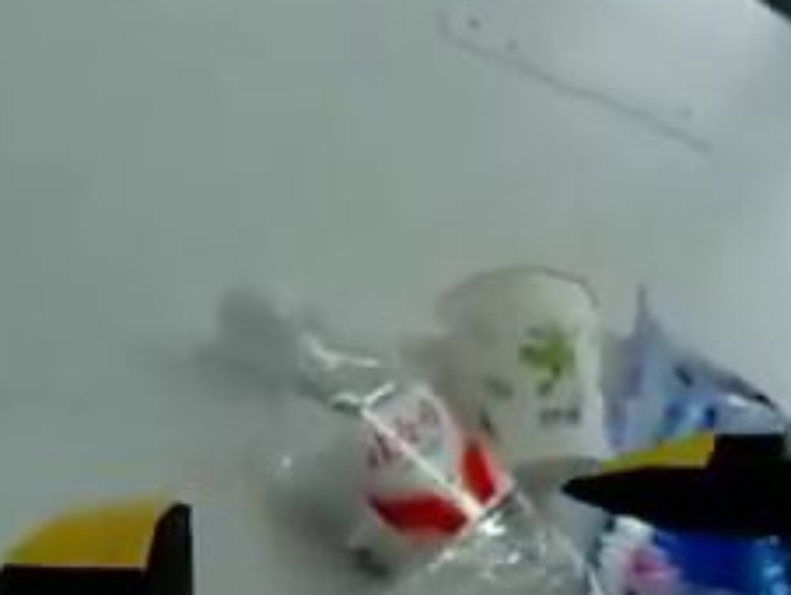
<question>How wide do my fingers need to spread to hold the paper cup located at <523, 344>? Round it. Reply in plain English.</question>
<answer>The paper cup located at <523, 344> has a width of 6 cm.</answer>
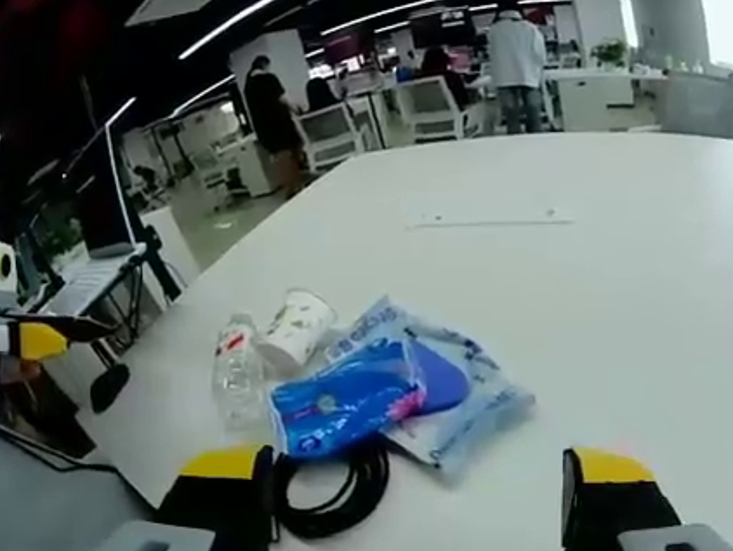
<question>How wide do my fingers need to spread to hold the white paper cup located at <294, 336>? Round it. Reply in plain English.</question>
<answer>The white paper cup located at <294, 336> has a width of 6 cm.</answer>
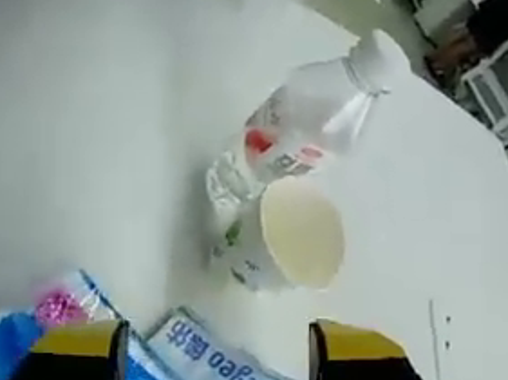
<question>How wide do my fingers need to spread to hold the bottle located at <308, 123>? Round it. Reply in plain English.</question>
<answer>The bottle located at <308, 123> has a width of 5 cm.</answer>
